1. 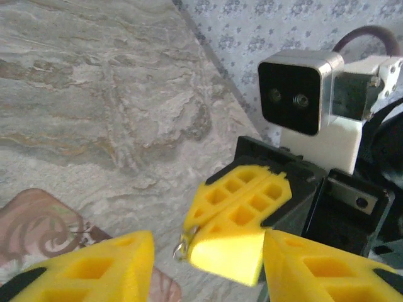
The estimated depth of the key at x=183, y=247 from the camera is 11.8cm.
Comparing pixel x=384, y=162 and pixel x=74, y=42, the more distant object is pixel x=74, y=42.
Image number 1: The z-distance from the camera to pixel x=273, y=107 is 14.9cm.
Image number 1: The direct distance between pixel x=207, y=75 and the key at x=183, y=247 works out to 53.5cm.
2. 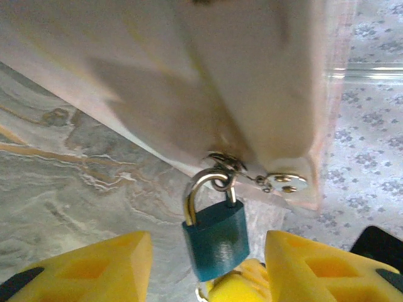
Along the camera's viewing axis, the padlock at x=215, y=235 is 9.1cm out.
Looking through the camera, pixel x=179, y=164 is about 14.6cm away.
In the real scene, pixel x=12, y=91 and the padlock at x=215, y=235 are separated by 8.2cm, point to point.
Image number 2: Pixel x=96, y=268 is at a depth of 7.0cm.
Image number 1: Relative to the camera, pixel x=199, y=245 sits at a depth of 11.3cm.
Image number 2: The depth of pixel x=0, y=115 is 7.4cm.
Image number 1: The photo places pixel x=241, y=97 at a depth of 71.5cm.
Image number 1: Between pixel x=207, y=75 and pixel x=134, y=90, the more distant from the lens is pixel x=207, y=75.
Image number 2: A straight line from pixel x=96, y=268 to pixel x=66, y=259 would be 0.8cm long.
